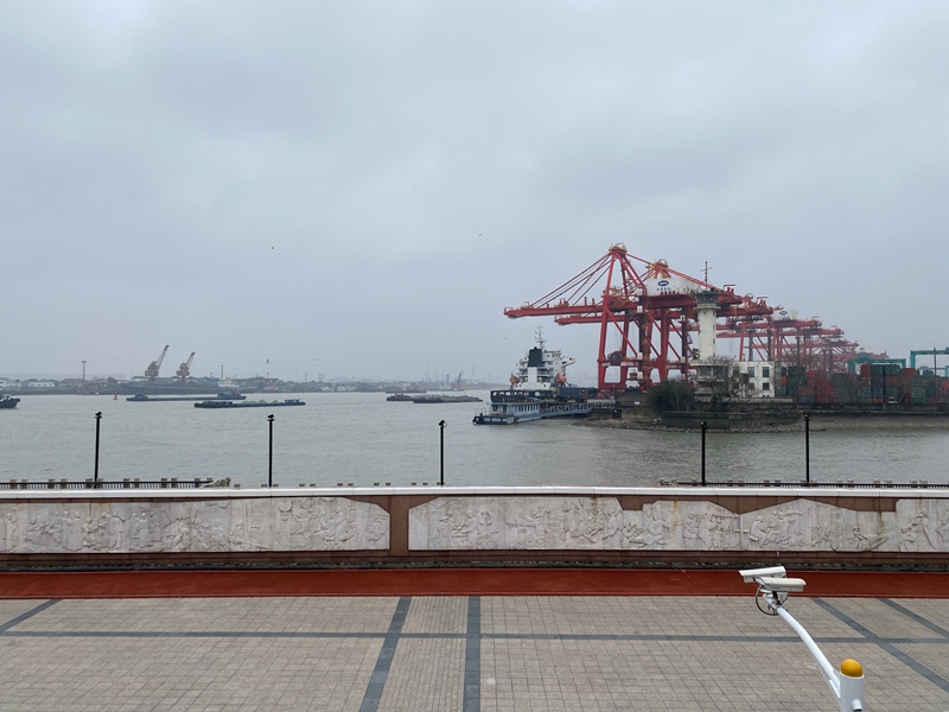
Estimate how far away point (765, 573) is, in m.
5.877
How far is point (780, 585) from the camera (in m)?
5.547
